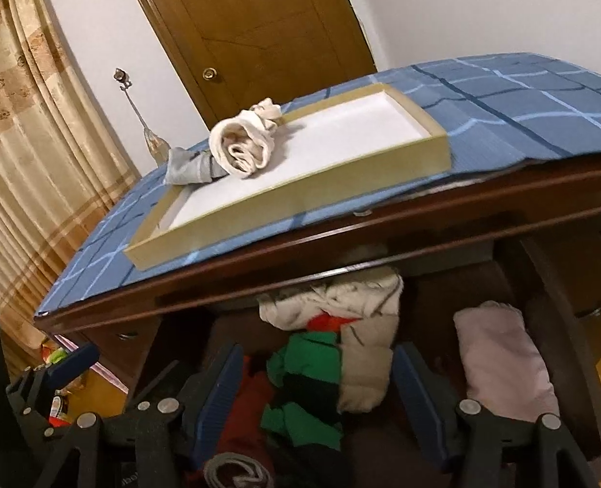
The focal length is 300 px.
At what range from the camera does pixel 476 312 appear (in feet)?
0.747

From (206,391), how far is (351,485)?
18.8cm

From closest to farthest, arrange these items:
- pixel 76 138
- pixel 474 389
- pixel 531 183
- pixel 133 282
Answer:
pixel 531 183 → pixel 474 389 → pixel 133 282 → pixel 76 138

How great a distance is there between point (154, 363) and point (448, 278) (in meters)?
0.347

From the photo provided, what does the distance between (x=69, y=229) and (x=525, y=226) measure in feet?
5.806

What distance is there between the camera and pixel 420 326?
0.266 metres

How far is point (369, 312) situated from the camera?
24.6 centimetres

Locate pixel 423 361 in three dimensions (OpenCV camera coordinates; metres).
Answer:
(0.042, 0.040, 0.090)

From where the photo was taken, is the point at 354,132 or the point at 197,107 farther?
the point at 197,107

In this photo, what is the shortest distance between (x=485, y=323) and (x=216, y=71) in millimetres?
1402

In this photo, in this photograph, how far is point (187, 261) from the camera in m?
0.236

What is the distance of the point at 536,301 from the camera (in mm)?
183

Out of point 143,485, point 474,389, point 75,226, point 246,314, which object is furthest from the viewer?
point 75,226

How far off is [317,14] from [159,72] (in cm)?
77.6

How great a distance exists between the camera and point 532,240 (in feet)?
0.634

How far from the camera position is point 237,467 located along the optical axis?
0.565 feet

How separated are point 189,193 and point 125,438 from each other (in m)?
0.367

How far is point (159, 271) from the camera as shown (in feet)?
0.814

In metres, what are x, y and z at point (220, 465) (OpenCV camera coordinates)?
(-0.062, 0.160, 0.170)

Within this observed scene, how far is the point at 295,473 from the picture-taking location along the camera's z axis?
175 millimetres

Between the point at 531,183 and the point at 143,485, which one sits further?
the point at 531,183

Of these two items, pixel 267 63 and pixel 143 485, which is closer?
pixel 143 485

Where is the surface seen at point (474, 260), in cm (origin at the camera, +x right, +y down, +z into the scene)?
(18.9, 1.5, 28.6)
